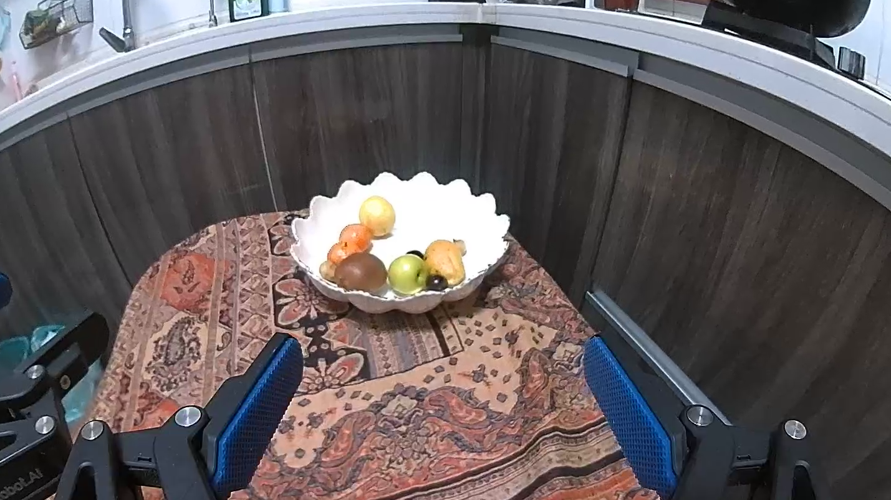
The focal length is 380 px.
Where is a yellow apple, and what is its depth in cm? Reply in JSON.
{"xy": [376, 215], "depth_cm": 54.9}
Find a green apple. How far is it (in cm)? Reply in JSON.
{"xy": [409, 274], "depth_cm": 44.9}
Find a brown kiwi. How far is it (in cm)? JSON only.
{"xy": [361, 271], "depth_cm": 43.5}
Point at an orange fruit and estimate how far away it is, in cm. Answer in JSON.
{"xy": [355, 238], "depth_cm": 52.2}
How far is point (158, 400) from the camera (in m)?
0.307
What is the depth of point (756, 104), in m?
0.248
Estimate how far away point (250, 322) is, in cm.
42.8
